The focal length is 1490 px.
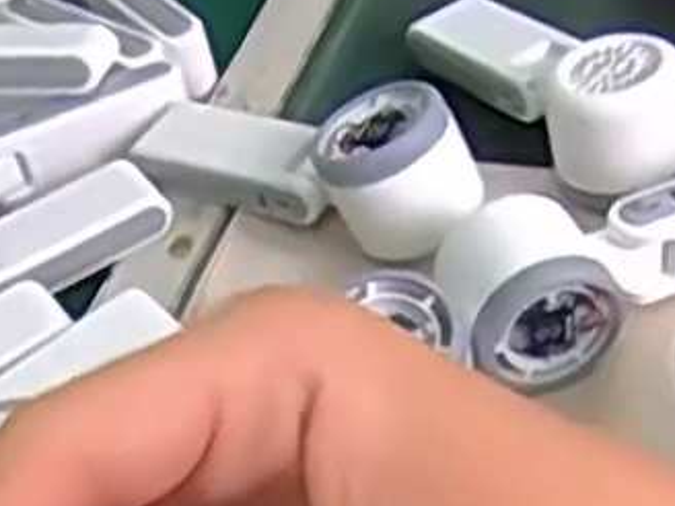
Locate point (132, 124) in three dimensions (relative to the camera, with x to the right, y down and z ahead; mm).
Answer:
(-94, -59, 689)

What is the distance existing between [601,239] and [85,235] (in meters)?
0.221

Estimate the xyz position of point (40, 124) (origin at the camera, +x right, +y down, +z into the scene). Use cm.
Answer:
(-13.4, -5.8, 67.9)

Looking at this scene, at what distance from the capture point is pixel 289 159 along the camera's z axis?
25.15 inches

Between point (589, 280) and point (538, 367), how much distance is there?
0.041 m

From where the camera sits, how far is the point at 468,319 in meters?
0.533

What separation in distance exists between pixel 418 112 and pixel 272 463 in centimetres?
40.4

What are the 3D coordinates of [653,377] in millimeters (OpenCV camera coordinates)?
(120, 47, 564)

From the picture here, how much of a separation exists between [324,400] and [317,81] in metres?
0.513

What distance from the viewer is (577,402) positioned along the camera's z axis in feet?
1.858

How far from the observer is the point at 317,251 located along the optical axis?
644 mm

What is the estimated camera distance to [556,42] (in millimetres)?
651

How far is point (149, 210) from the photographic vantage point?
641 millimetres

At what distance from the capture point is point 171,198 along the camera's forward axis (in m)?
0.667

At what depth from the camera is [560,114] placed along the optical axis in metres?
0.608

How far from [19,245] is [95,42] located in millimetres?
113

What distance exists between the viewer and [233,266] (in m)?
0.627
